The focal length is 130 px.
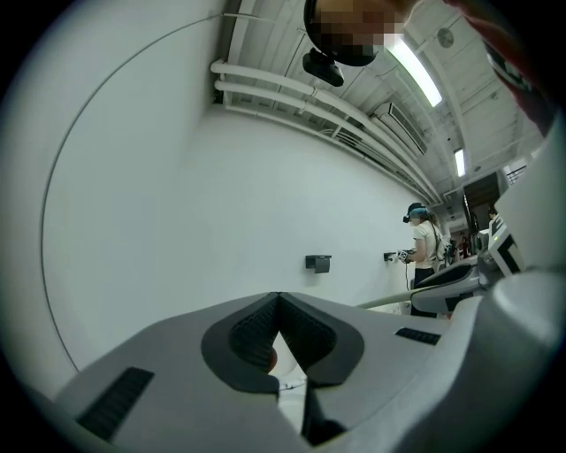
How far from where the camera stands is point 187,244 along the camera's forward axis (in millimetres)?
700

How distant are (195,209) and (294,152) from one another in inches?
38.56

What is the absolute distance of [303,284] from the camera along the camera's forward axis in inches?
34.83

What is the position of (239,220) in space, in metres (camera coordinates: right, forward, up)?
(-0.272, 0.845, 0.041)

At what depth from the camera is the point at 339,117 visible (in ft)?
3.59

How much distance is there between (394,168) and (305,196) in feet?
6.77

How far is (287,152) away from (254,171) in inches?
16.20

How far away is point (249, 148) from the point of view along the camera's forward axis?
1.02 metres

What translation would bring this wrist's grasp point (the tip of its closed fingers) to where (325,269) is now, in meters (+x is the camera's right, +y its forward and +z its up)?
(0.293, 0.757, -0.238)

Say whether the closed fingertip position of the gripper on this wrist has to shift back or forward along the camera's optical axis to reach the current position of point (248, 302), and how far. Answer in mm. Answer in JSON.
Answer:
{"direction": "back", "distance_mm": 21}

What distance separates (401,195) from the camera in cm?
189.6

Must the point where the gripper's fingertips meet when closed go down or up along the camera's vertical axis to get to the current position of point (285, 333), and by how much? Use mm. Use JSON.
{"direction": "down", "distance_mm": 36}

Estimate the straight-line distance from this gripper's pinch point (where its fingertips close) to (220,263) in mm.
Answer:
750

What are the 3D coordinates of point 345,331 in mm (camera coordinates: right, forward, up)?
(32, 53, -52)

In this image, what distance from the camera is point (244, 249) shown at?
81.3 cm

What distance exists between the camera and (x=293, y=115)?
53.71 inches

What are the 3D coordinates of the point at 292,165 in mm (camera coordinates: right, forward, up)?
(99, 1114, 540)

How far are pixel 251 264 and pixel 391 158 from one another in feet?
7.58

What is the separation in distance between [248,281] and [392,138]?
2285 millimetres

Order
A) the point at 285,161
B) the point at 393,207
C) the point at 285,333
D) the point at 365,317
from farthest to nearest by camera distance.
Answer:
the point at 393,207, the point at 285,161, the point at 285,333, the point at 365,317

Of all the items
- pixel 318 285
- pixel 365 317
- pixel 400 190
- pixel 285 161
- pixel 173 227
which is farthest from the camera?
pixel 400 190

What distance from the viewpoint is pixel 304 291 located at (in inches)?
34.41

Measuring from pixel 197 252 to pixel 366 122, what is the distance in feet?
6.42

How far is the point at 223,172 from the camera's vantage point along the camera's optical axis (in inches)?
34.86

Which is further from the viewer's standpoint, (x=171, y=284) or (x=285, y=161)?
(x=285, y=161)

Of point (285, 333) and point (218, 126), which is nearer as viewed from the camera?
point (285, 333)

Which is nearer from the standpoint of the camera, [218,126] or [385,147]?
[218,126]
